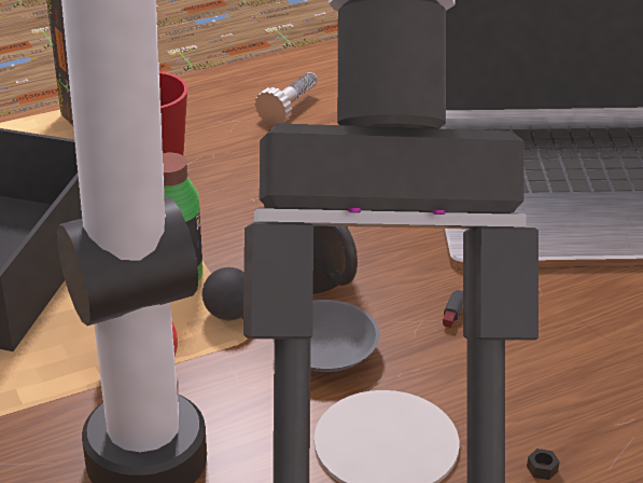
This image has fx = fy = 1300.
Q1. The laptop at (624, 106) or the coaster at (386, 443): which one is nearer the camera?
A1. coaster

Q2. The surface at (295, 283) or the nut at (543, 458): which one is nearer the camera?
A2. surface at (295, 283)

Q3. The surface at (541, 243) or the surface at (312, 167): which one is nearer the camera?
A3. surface at (312, 167)

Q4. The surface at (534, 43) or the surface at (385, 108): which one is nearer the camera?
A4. surface at (385, 108)

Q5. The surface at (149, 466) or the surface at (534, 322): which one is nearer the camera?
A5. surface at (534, 322)

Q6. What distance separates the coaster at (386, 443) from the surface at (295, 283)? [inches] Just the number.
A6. 18.2

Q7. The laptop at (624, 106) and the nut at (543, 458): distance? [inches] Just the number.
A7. 19.5

